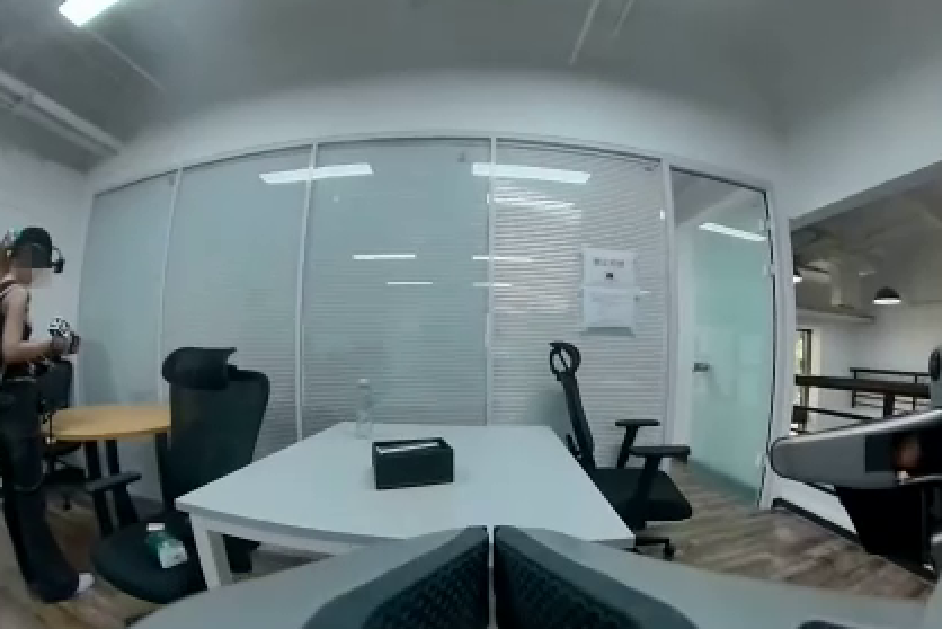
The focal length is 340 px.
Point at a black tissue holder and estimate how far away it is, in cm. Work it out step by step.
Position in the image: (415, 463)
Endpoints: (372, 465), (453, 461)
Apparent size = √((453 - 372)² + (465 - 461)²) = 81 px
Physical size ≈ 20.4 cm
Distance = focal length · physical size / apparent size = 340 · 20.4 / 81 = 85.6 cm
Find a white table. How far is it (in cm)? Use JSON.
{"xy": [334, 490], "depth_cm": 77.0}
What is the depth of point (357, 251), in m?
1.809
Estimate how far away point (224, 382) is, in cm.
101.7
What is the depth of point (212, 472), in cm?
104.0
